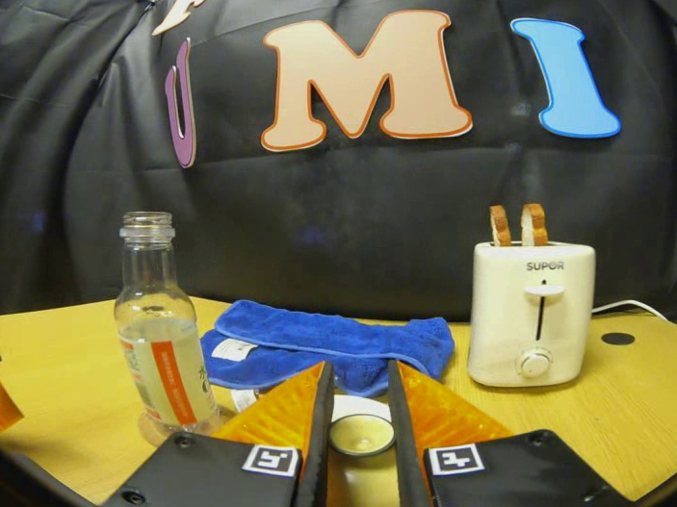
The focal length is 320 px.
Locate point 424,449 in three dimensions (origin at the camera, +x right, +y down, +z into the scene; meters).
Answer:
(0.024, 0.068, 0.072)

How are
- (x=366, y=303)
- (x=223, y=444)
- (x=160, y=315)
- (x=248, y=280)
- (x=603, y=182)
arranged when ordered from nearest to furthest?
(x=223, y=444)
(x=160, y=315)
(x=603, y=182)
(x=366, y=303)
(x=248, y=280)

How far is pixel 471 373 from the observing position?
294 mm

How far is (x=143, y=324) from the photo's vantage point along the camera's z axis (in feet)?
0.560

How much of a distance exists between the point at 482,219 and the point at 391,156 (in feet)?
0.644

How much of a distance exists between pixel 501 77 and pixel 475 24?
0.150m

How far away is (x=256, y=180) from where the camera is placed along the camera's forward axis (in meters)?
0.580

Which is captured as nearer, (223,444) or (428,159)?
(223,444)

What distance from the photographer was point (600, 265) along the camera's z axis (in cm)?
38.3

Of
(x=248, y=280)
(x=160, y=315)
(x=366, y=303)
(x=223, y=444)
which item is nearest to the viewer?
(x=223, y=444)

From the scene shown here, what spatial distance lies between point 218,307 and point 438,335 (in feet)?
1.558

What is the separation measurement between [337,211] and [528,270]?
36.3 cm

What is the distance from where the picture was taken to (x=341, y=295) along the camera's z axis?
0.583 m

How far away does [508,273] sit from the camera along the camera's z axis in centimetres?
25.5

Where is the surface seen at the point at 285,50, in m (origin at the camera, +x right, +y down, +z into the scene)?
(-0.118, -0.456, 0.481)

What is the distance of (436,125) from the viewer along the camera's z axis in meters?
0.450

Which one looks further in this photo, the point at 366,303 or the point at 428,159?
the point at 366,303

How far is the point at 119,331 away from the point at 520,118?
603 millimetres

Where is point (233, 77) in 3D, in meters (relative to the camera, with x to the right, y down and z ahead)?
(-0.247, -0.439, 0.553)

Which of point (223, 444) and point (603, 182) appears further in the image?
point (603, 182)

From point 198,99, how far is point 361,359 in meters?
0.709

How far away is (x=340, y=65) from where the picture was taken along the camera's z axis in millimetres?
465

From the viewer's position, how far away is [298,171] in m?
0.546
